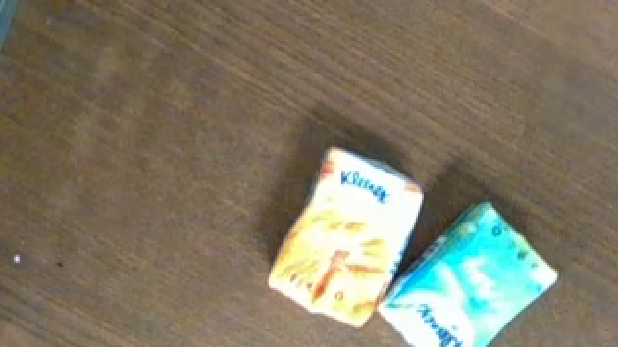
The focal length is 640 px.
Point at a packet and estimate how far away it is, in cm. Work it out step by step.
Pixel: (340, 251)
Endpoints: (313, 309), (383, 164)
Size in the image = sqrt((383 - 313)**2 + (309 - 164)**2) = 161 px
Actual size ~ 7.8 cm
Depth = focal length * actual size / size in the image = 640 * 7.8 / 161 = 31.0 cm
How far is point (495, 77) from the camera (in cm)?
34.1
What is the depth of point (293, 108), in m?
0.33
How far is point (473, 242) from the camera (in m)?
0.31
